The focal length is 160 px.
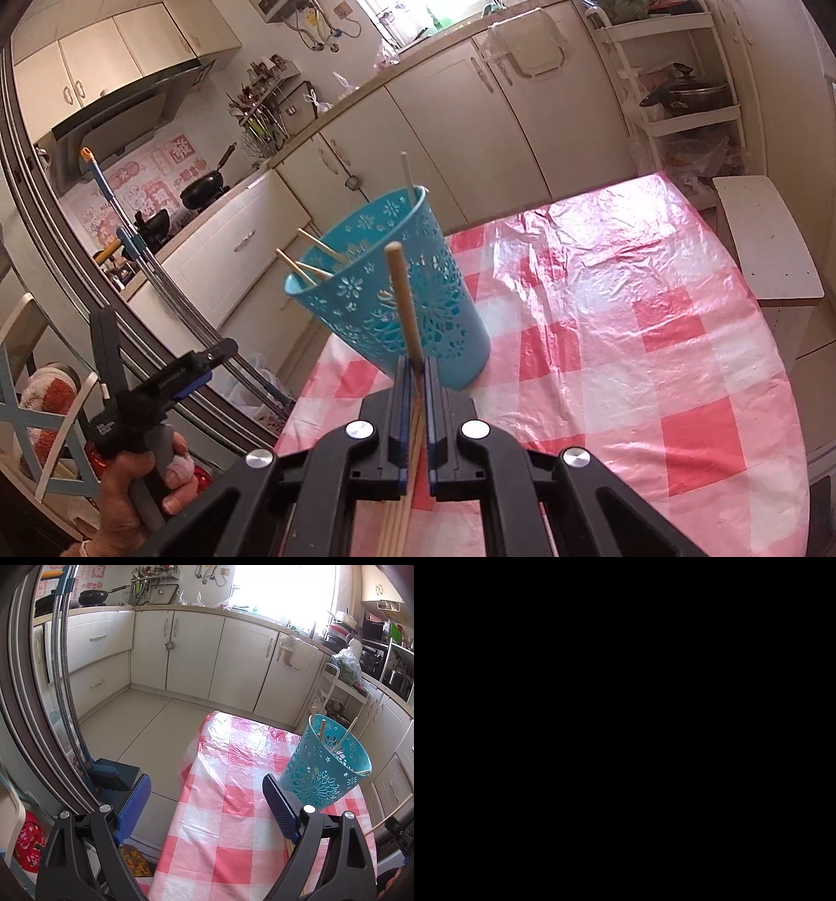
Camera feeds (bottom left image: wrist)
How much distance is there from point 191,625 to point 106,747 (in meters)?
0.968

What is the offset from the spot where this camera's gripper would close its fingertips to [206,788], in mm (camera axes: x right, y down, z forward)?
(1, 58, 124)

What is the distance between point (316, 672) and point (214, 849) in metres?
1.207

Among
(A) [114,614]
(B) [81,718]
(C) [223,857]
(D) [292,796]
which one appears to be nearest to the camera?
(D) [292,796]

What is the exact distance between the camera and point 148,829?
538 millimetres

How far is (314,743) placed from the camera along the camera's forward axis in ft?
0.524

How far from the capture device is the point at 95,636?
2.158ft

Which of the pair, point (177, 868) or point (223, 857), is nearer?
point (177, 868)

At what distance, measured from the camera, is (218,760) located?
1.016ft

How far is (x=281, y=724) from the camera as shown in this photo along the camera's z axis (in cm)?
121.2

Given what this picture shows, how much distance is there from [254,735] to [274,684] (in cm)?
81.3

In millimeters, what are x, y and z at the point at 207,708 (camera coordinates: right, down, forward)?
(15, -198, 1307)

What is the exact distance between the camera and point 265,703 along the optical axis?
1142mm

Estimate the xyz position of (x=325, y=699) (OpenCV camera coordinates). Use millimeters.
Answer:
(749, -209, 778)

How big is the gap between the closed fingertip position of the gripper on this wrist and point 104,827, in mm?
91

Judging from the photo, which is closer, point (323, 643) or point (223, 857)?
point (223, 857)

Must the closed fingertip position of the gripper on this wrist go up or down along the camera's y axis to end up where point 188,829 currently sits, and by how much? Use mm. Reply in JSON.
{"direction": "down", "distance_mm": 100}

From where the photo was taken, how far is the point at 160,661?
1128 millimetres

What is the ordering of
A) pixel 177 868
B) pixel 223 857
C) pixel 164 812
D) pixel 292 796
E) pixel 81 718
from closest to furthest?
1. pixel 292 796
2. pixel 177 868
3. pixel 223 857
4. pixel 164 812
5. pixel 81 718

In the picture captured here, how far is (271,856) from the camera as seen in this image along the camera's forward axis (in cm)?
17.1

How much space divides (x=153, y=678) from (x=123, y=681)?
0.881 feet

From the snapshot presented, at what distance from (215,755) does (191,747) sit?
0.383ft

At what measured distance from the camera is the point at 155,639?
1020 mm

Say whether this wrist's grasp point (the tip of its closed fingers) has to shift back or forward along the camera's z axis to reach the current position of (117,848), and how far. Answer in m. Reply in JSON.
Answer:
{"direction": "back", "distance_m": 0.086}

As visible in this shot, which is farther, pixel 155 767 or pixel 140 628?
pixel 140 628

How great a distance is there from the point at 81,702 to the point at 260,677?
1.245 meters

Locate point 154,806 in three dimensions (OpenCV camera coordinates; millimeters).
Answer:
(-226, 323, 626)
